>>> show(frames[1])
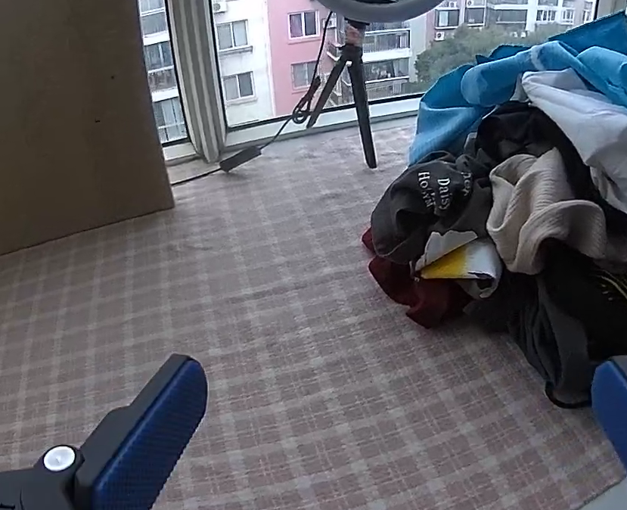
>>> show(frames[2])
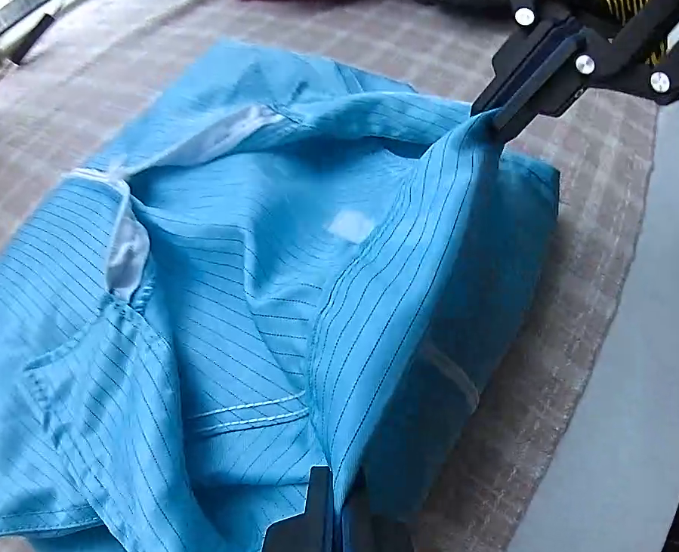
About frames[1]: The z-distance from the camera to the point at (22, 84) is 20.7 in.
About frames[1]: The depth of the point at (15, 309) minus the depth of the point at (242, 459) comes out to 6.2 in.
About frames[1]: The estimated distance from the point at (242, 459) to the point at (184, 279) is 9.6 in.
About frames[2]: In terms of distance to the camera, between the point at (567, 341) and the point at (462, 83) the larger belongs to the point at (462, 83).
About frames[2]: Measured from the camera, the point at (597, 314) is 8.5 in away.
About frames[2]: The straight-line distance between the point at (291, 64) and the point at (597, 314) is 9.4 in.
